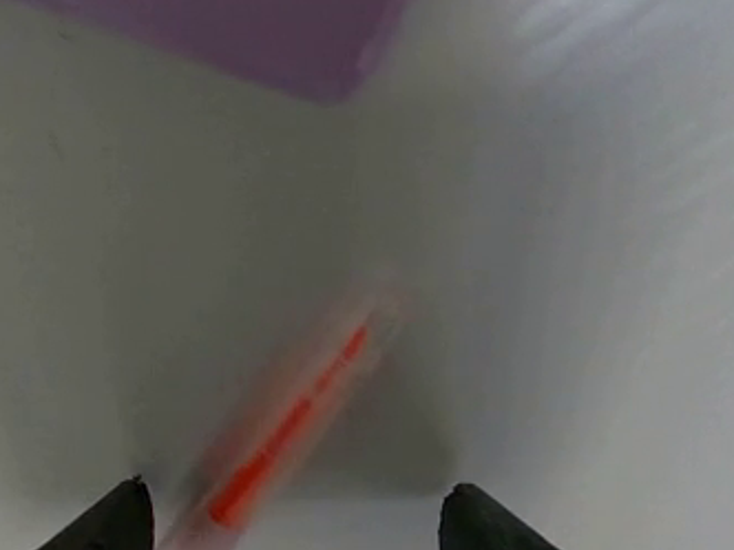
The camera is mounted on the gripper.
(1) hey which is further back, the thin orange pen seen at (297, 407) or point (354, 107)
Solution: the thin orange pen seen at (297, 407)
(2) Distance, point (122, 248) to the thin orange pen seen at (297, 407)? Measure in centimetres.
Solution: 3.8 centimetres
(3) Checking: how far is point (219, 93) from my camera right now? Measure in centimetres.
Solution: 10.1 centimetres
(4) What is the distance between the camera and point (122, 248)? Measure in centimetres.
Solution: 11.4 centimetres
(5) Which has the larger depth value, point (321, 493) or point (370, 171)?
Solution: point (321, 493)
